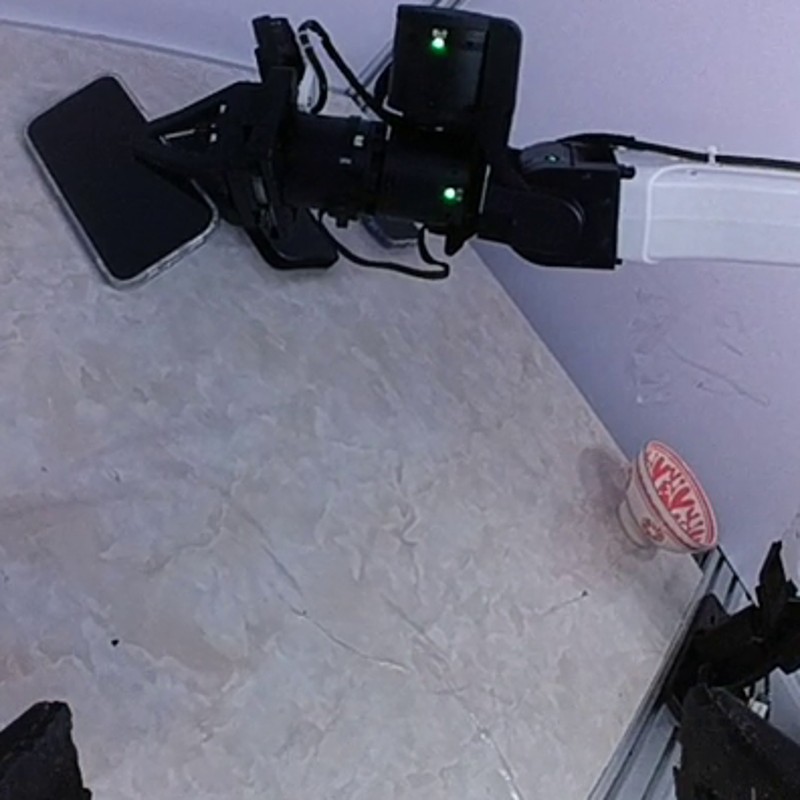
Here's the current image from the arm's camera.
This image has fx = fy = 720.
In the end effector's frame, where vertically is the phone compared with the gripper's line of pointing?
up 3 millimeters
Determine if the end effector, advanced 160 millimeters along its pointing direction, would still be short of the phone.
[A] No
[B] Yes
B
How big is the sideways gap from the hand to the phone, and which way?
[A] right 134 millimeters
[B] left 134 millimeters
B
